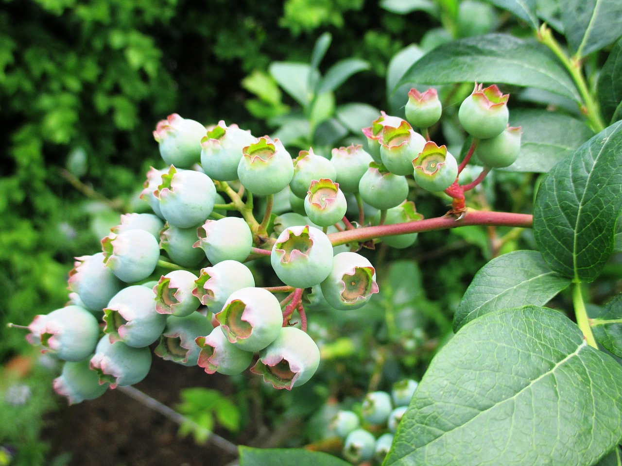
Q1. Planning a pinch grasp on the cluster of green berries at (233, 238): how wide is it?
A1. 0.047 m

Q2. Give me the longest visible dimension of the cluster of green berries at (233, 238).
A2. 0.083 m

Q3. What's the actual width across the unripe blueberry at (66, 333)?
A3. 0.009 m

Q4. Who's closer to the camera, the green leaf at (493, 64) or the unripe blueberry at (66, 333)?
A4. The unripe blueberry

